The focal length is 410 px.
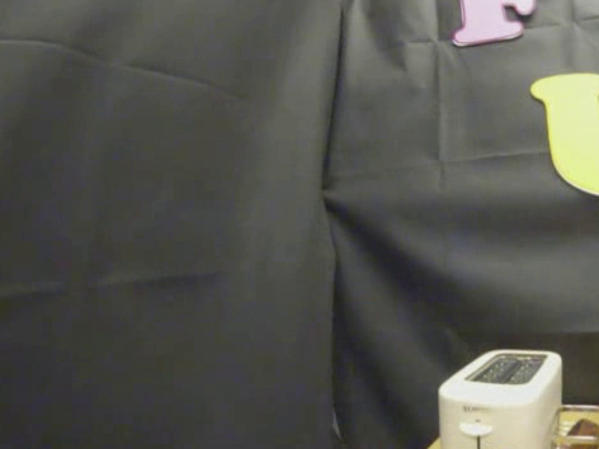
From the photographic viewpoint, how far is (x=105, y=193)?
622mm

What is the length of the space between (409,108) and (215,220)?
1.759 ft

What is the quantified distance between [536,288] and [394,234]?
0.335m

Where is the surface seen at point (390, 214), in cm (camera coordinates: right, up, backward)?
(20.0, 2.5, -88.6)

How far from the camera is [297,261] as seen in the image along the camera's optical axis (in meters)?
0.883

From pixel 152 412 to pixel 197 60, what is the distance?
74.2 centimetres

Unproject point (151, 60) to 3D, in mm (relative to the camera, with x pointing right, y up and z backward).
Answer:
(-316, 361, -702)

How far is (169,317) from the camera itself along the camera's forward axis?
65.6 centimetres

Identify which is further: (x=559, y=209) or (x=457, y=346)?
(x=457, y=346)

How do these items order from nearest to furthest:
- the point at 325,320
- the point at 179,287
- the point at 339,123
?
1. the point at 179,287
2. the point at 325,320
3. the point at 339,123

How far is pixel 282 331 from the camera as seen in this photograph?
811 millimetres

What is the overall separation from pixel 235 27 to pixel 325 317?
80.1cm

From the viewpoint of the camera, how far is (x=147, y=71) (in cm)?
69.6

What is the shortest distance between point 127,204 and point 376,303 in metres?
0.586

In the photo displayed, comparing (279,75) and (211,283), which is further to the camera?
(279,75)

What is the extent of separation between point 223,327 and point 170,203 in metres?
0.268

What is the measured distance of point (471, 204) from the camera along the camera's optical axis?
2.547ft

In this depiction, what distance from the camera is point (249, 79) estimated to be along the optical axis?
2.856 ft

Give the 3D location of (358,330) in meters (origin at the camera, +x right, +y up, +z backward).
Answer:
(0.132, -0.282, -0.918)

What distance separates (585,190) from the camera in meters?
0.631

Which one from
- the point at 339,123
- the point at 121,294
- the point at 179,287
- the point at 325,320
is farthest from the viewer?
the point at 339,123

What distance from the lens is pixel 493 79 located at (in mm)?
811

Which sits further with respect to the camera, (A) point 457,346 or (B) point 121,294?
(A) point 457,346
